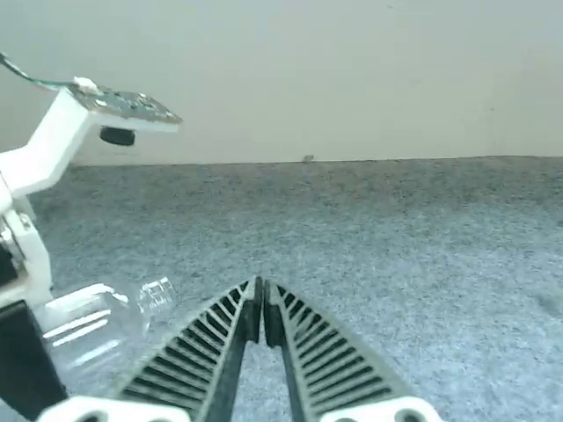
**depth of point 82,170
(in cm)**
The camera is 44.3cm from point 82,170.

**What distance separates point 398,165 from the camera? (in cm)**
42.8cm, roughly.

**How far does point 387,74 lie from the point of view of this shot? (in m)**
0.391m.

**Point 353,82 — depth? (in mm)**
Approximately 396mm.

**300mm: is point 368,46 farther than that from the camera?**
yes

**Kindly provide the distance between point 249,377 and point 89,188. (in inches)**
My estimate is 11.3in.

